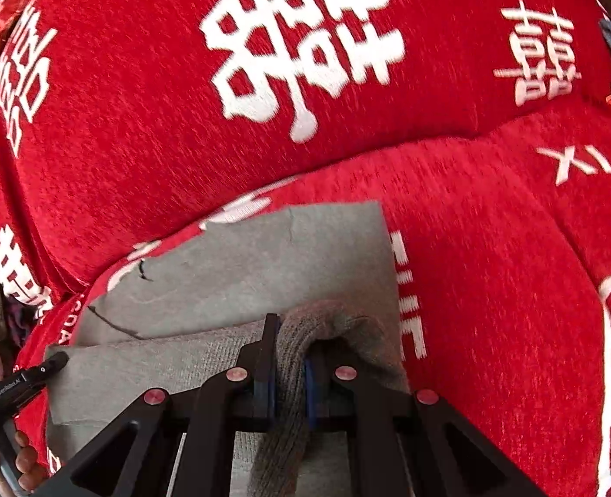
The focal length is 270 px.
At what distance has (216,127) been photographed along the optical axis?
0.766 feet

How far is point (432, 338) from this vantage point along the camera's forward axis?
0.141m

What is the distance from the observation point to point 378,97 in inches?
8.82

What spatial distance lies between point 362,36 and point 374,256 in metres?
0.198

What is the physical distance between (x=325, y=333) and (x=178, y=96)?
0.250 metres

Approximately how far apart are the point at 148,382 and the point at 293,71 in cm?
27.8

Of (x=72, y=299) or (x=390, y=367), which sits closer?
(x=390, y=367)

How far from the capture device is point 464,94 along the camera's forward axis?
0.745ft

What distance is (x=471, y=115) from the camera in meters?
0.249

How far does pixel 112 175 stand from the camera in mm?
254

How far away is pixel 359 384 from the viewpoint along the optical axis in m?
0.070

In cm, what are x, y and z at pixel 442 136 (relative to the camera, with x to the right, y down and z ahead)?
(16.4, -13.3, 27.0)

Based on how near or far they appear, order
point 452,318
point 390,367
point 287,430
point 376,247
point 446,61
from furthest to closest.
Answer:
point 446,61, point 376,247, point 452,318, point 390,367, point 287,430

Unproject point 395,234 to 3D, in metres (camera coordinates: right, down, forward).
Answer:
(0.070, -0.011, 0.200)

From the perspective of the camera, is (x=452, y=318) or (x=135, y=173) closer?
(x=452, y=318)

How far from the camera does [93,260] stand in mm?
369

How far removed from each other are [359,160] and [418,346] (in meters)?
0.210

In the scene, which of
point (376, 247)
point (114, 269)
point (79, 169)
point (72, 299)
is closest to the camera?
point (376, 247)

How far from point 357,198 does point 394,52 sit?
0.151 m

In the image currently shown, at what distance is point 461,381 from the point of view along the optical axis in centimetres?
11.8

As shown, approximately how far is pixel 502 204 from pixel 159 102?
13.20 inches

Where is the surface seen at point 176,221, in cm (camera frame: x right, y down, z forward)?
(-17.3, -3.7, 33.1)
